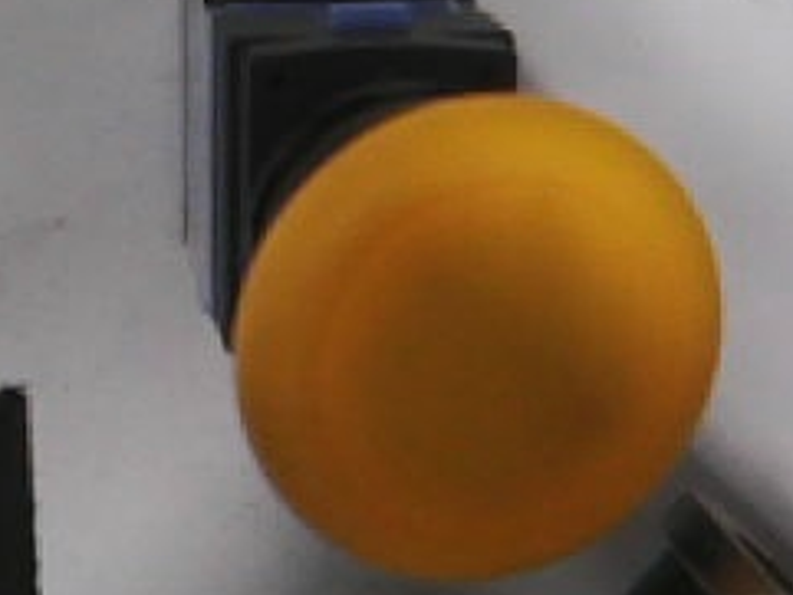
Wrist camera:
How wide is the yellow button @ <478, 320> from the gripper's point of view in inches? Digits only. 1.5
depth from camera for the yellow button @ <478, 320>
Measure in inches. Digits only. 4.7
